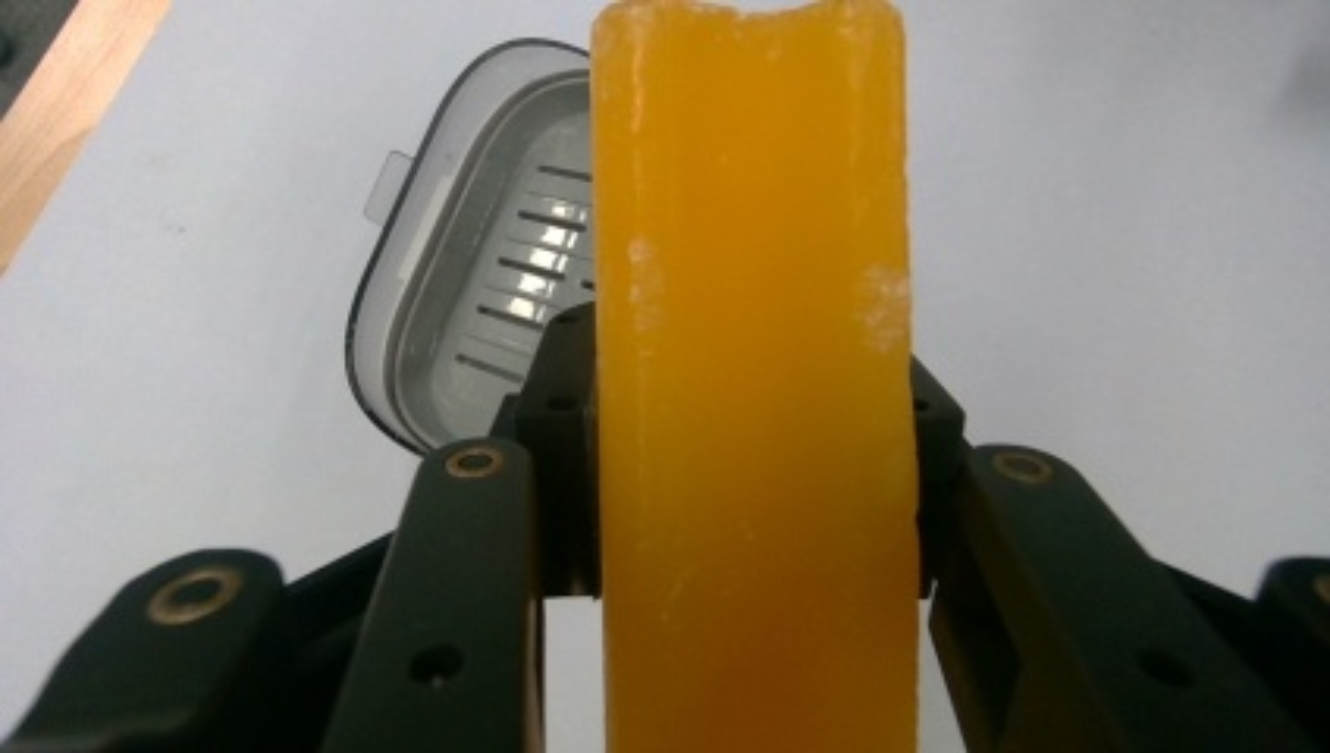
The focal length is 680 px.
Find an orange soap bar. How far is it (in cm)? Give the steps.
Location: (760, 547)
Edges: (601, 379), (908, 373)
Size in pixels = √((908 − 601)² + (379 − 373)²) = 307 px
Actual size ≈ 3.4 cm
Depth = focal length × actual size ÷ size in pixels = 680 × 3.4 ÷ 307 = 7.5 cm
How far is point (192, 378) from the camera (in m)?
0.244
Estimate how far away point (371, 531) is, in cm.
23.0
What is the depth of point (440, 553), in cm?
6.3
